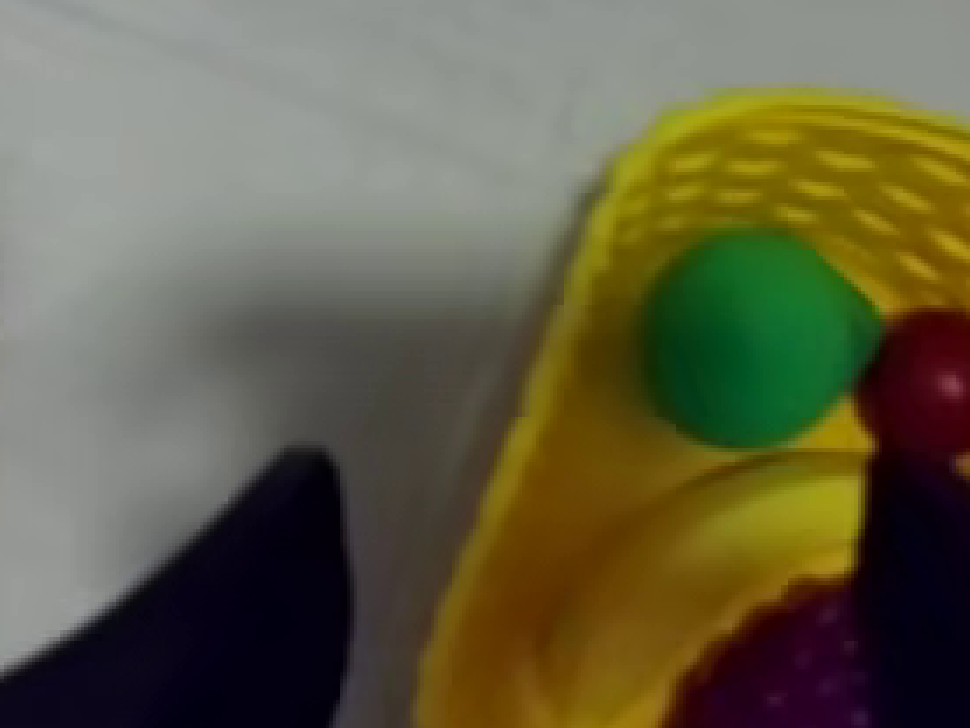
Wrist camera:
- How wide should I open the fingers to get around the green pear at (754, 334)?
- 6.4 centimeters
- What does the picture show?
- It shows a gripper's dark fingers at a yellow basket of colourful fruit-like items on a pale surface.
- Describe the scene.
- A yellow woven-style basket sits on a pale, light grey surface, holding a rounded green item, a shiny dark red ball-shaped item, a curved yellow item like a banana and a bumpy purple item. Two dark gripper fingers reach in from the bottom of the view, one beside the basket and one over it. The picture is blurry, with a soft shadow to the left of the basket.
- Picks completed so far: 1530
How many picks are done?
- 1530 picks have been completed so far.
